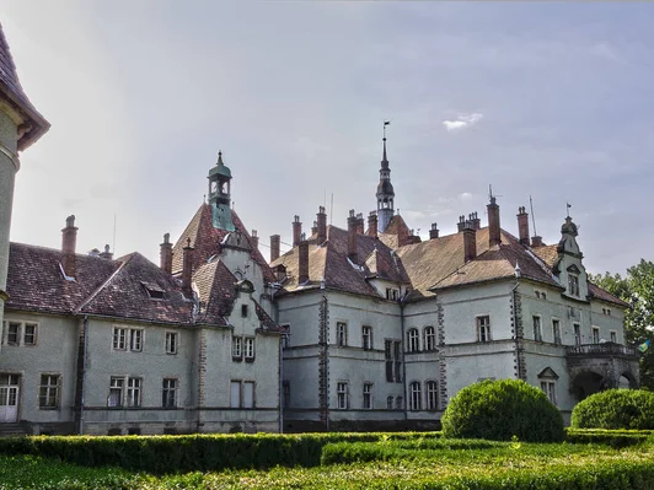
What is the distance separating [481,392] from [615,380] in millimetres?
20595

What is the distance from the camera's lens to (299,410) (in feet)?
151

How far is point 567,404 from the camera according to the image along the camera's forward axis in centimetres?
4442

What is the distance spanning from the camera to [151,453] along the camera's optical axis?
2182cm

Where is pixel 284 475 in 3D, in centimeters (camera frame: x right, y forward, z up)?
(-78, 1281, -425)

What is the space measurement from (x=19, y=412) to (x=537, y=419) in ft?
74.1

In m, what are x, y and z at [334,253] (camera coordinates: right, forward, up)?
(0.58, 50.31, -0.62)

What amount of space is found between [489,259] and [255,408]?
58.0ft

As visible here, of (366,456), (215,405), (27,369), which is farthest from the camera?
(215,405)

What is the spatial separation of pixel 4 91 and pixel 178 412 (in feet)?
82.8

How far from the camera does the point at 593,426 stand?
35016 mm

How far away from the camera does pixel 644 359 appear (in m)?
63.9

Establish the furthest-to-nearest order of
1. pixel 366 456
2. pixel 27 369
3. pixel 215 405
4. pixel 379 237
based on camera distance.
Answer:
pixel 379 237
pixel 215 405
pixel 27 369
pixel 366 456

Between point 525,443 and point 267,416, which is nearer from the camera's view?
point 525,443

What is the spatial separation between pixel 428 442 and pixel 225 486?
13125mm

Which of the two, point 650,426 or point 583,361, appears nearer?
point 650,426

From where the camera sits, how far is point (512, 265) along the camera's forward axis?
43271mm

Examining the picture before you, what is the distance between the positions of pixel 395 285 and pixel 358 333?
5.51 metres

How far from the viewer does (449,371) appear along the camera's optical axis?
148 ft

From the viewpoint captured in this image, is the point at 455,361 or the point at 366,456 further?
the point at 455,361

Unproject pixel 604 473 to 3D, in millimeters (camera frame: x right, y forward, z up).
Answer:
(5032, 12538, -4151)

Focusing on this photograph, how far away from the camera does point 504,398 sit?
25.9 m

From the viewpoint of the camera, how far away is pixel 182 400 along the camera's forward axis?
37738 millimetres
